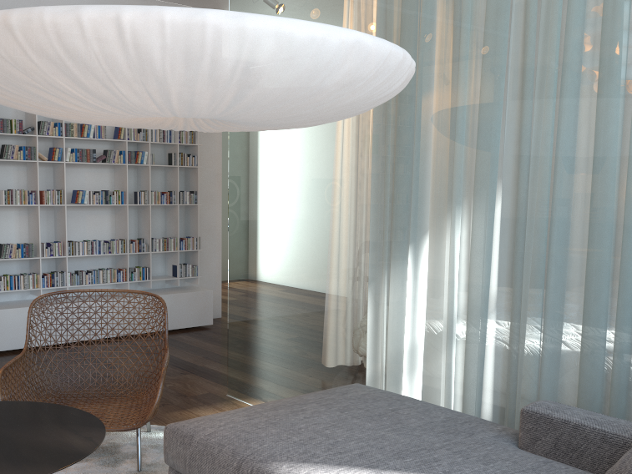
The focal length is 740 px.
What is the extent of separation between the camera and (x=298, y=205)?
3805 millimetres

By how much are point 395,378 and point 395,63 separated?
1683 mm

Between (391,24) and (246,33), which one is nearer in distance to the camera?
(246,33)

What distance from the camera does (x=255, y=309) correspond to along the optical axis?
412cm

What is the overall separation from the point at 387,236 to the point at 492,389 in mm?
829

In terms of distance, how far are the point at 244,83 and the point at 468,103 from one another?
53.7 inches

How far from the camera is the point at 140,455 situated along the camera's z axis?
3.19 m

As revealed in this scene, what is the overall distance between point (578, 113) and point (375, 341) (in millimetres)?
1373

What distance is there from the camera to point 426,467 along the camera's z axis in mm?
2130

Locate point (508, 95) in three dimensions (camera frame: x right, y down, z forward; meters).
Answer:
(0.73, -0.53, 2.83)

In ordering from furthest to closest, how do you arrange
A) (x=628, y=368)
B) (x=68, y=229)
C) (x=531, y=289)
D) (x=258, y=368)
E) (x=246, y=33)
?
(x=68, y=229), (x=258, y=368), (x=531, y=289), (x=628, y=368), (x=246, y=33)

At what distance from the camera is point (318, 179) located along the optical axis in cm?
368

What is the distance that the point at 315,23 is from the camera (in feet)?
5.90

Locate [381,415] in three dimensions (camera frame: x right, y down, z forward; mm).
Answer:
(234, 641, 2626)

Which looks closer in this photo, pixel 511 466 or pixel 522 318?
pixel 511 466

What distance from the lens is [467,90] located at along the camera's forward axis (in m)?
2.97

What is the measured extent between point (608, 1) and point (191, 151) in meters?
4.50

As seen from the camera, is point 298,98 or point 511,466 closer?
point 298,98

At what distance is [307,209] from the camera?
3749 millimetres

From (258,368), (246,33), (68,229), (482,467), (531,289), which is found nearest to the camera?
(246,33)

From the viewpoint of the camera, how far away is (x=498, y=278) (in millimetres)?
2874

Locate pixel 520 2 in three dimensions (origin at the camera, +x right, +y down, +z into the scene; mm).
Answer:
(754, -864, 2777)

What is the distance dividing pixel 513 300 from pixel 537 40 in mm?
961
